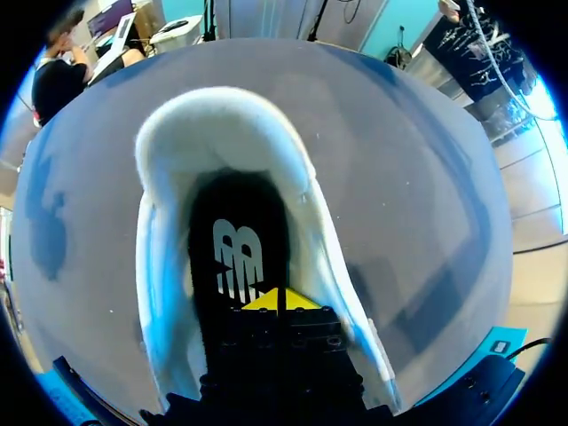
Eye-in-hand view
Give me the depth of point [354, 114].
=> Approximately 7.5 inches.
Give me the depth of point [297, 313].
=> Approximately 3.1 inches.
Give me the depth of point [366, 80].
=> Approximately 8.3 inches.
Give me the depth of point [367, 294].
=> Approximately 6.0 inches.
Give me the depth of point [319, 158].
=> Approximately 6.7 inches.
Give me the depth of point [346, 171].
=> Approximately 6.8 inches.
What distance is point [343, 297] from the camera at?
=> Around 2.6 inches.
